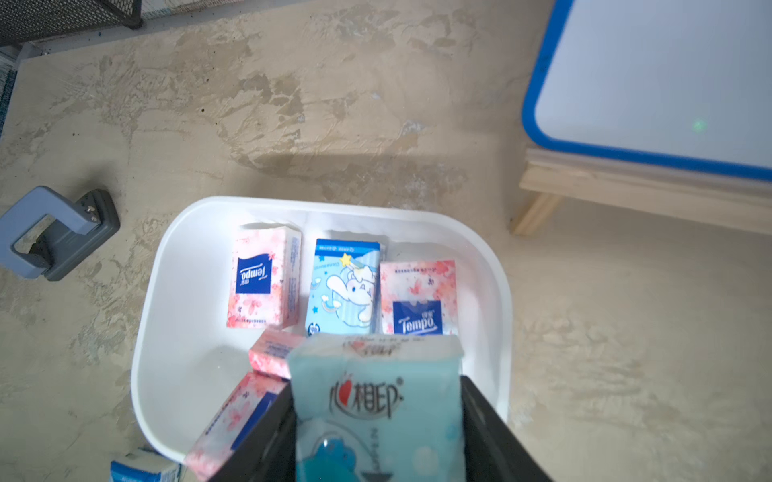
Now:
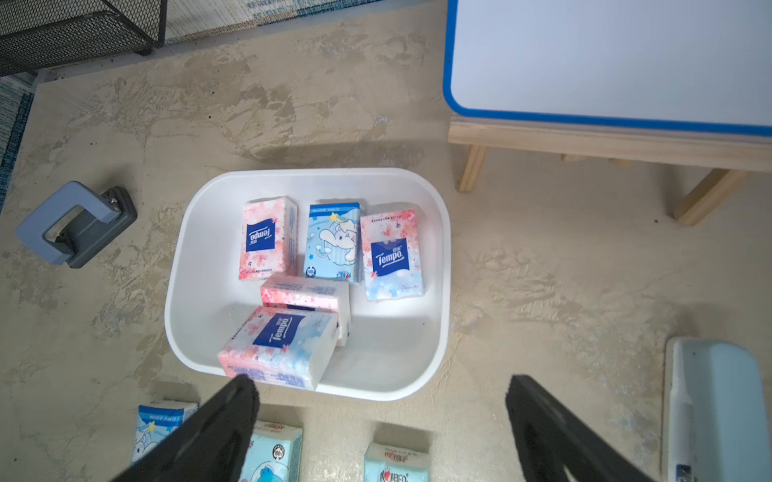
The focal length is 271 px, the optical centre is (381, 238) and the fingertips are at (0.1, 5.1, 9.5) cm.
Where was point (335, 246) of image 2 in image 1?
[346, 300]
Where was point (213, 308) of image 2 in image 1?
[195, 356]
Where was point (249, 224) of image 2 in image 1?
[241, 258]
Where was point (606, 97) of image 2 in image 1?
out of view
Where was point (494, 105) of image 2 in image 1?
[603, 137]
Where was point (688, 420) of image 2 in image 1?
out of view
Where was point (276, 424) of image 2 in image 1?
out of view
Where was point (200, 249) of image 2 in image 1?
[180, 285]
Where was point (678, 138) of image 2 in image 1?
out of view
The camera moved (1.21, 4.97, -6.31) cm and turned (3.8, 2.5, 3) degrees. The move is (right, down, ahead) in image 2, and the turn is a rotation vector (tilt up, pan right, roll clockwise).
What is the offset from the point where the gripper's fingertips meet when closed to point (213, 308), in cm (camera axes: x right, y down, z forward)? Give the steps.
In image 1: (195, 356)
Lens distortion: small
Without the rotation = (195, 356) rotated by (-3.8, -2.5, -3) degrees = (178, 393)
Disparity in y = 393 − 308 = 85 px
Pixels from centre = 393 − 238 = 155 px
Depth = (focal length × move down − pixels from centre × move ahead) / disparity = (271 × 4.97 − 155 × (-6.31)) / 85 = (1346.87 − (-978.05)) / 85 = 2324.92 / 85 = 27.4 cm
Right of the camera ≈ -17.0 cm
Down from the camera ≈ 6.6 cm
Offset = (right, down, depth) − fingertips = (-17.0, 6.6, 27.4) − (0.1, 5.1, 9.5) = (-17.1, 1.5, 17.9) cm
Between the fingers? no
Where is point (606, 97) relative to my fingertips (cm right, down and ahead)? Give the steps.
In image 1: out of view, so can't triangulate
Depth ≈ 16.7 cm
Right of the camera ≈ 13.9 cm
Down from the camera ≈ -8.2 cm
Offset = (right, down, depth) − fingertips = (13.9, -8.2, 16.7) − (0.1, 5.1, 9.5) = (13.8, -13.3, 7.2) cm
Between the fingers? no
